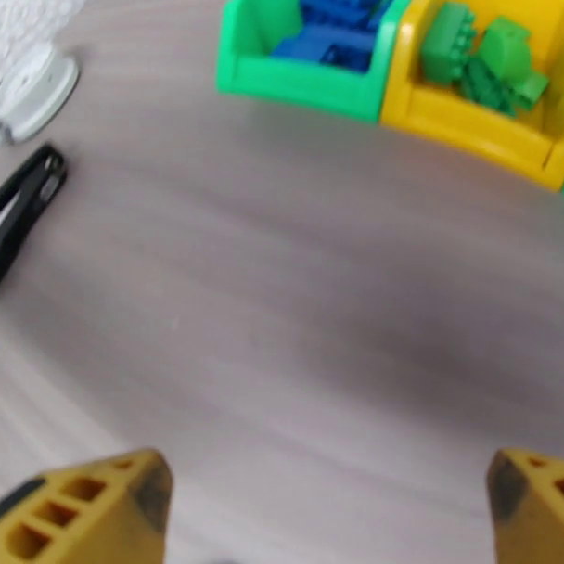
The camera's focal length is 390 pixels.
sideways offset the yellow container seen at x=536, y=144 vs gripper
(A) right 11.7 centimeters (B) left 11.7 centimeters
(A)
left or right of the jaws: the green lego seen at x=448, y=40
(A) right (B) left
(A)
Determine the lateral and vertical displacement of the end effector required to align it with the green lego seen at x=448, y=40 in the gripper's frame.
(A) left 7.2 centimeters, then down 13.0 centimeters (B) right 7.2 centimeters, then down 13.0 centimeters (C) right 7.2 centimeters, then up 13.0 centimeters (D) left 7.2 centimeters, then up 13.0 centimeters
(C)
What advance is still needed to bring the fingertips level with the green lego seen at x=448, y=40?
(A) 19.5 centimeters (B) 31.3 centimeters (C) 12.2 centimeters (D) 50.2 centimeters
(A)
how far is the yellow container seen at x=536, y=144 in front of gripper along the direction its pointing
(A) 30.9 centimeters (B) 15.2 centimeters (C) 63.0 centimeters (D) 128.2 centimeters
(B)
